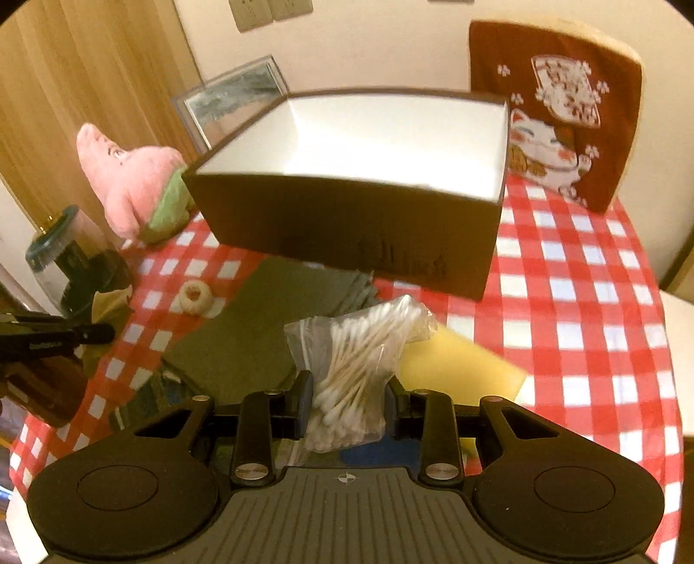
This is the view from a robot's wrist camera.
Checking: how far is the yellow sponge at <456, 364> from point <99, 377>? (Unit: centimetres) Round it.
It comes to 41 centimetres.
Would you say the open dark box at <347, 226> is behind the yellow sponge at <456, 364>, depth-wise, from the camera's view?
Yep.
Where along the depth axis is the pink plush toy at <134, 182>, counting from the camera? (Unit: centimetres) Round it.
The camera is 37 centimetres from the pink plush toy at <134, 182>.
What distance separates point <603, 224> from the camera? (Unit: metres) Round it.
0.32 metres, roughly.
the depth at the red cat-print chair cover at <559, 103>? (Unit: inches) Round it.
Roughly 11 inches.
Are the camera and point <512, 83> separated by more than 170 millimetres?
Yep.
